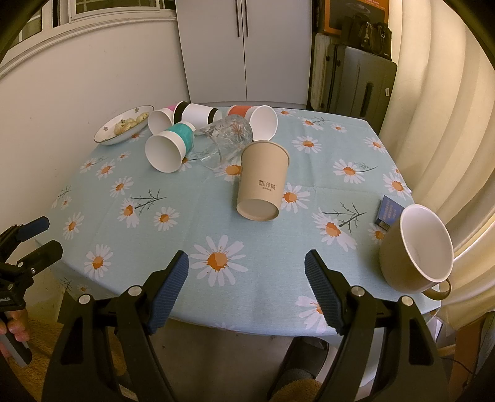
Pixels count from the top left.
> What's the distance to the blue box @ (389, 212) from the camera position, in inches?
Around 9 inches.
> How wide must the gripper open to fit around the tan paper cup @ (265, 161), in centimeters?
Approximately 5 centimeters.
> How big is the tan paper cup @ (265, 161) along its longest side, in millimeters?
About 102 millimeters, I think.
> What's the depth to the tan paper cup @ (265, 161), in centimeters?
22 centimeters or so.
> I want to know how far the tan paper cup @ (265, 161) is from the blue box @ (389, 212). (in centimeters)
My estimate is 20 centimeters.
